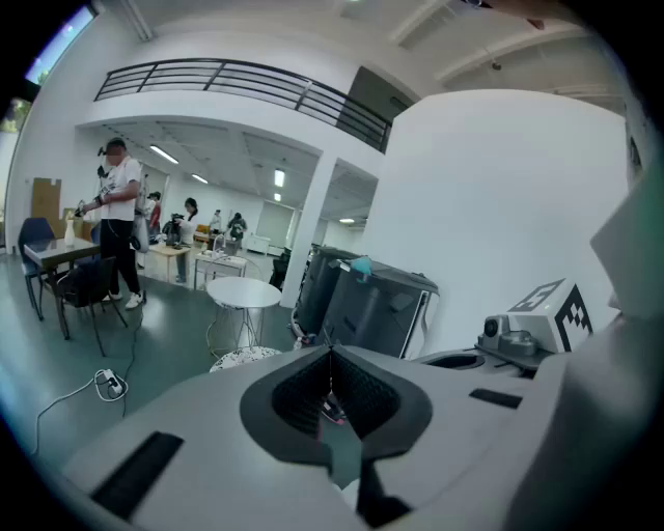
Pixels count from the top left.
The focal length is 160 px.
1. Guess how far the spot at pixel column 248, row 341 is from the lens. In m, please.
1.4 m.
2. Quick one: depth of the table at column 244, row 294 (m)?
0.9 m.
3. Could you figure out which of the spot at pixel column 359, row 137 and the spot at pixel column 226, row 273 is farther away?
The spot at pixel column 359, row 137.
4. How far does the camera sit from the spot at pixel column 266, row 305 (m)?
0.9 m.
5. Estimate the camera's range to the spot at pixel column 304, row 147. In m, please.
2.0 m.
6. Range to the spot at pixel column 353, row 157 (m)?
2.1 m.
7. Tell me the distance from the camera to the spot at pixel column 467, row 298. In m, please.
0.9 m.
